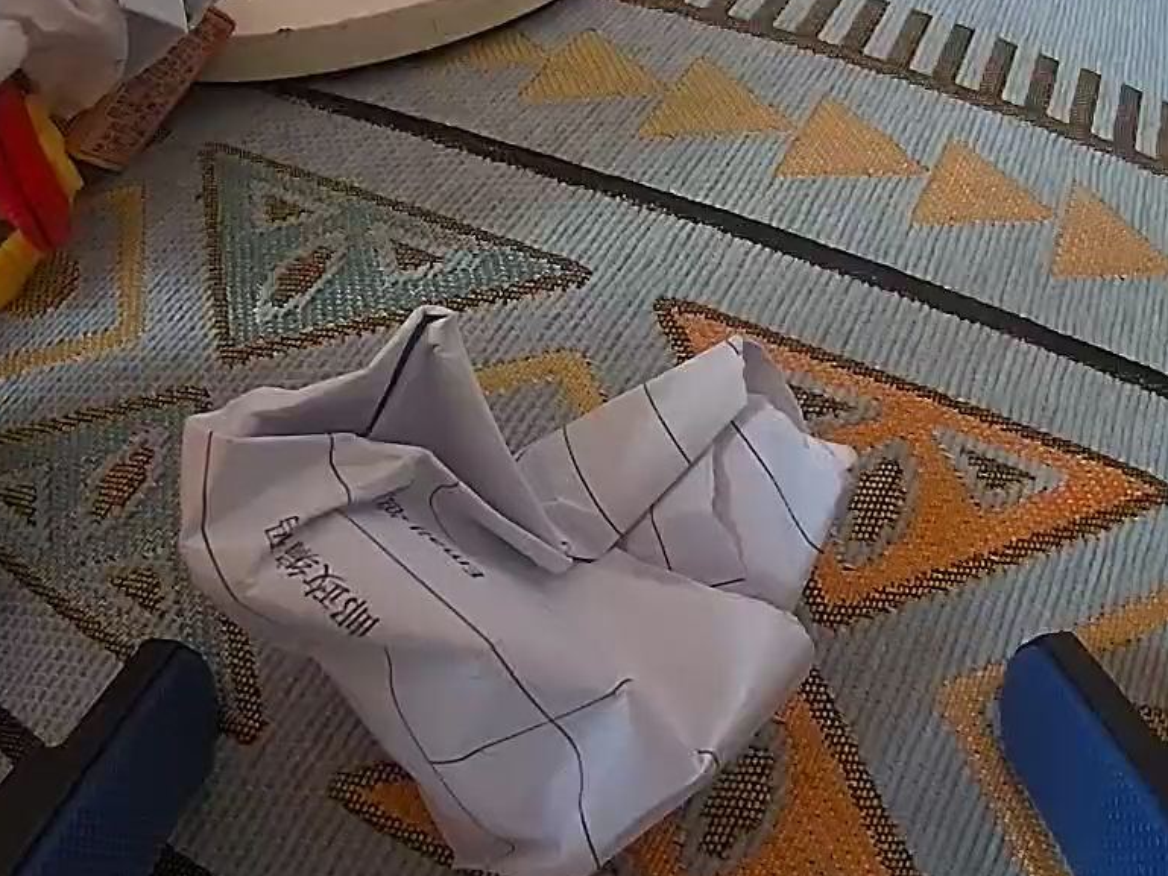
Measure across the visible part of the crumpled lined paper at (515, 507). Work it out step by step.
Real size ≈ 5.3 cm
Edge pixels: (373, 356), (742, 749)
Size in pixels = √((742 - 373)² + (749 - 356)²) = 539 px
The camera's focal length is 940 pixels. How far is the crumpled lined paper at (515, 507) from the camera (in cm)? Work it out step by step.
Depth = focal length · real size / size in pixels = 940 · 5.3 / 539 = 9.2 cm
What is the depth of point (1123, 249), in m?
0.144
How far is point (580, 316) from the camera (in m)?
0.137
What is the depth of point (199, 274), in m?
0.145
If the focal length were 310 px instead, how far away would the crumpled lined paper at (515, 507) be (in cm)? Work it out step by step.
Depth = focal length · real size / size in pixels = 310 · 5.3 / 539 = 3.0 cm
